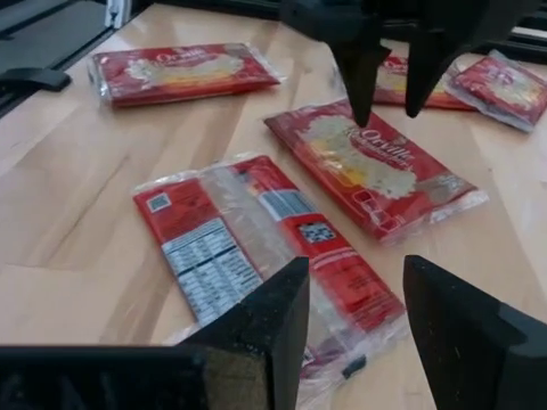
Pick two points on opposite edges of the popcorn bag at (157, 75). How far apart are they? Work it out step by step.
Actual span ≈ 17.3 cm
Opposite edges: (92, 81), (269, 65)
Apparent span = √((269 - 92)² + (81 - 65)²) = 178 px
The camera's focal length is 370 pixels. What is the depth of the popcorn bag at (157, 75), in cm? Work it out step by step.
Depth = focal length · actual span / apparent span = 370 · 17.3 / 178 = 36.0 cm
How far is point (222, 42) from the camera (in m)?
0.46
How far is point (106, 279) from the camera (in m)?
0.21
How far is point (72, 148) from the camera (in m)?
0.28
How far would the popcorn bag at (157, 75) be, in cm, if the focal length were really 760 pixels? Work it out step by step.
Depth = focal length · actual span / apparent span = 760 · 17.3 / 178 = 73.9 cm
